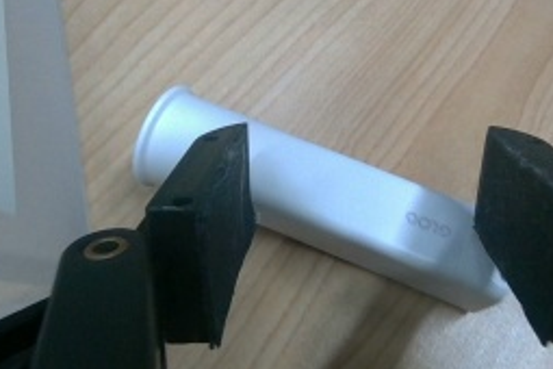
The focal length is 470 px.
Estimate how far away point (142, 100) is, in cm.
13.8
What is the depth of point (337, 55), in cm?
15.1
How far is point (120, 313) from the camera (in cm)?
5.5
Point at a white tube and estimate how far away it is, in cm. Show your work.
Location: (335, 202)
Edges: (310, 244), (344, 157)
Span in pixels = √((344 - 310)² + (244 - 157)²) = 93 px
Actual span ≈ 2.3 cm
Distance from the camera = focal length × actual span / span in pixels = 470 × 2.3 / 93 = 11.6 cm
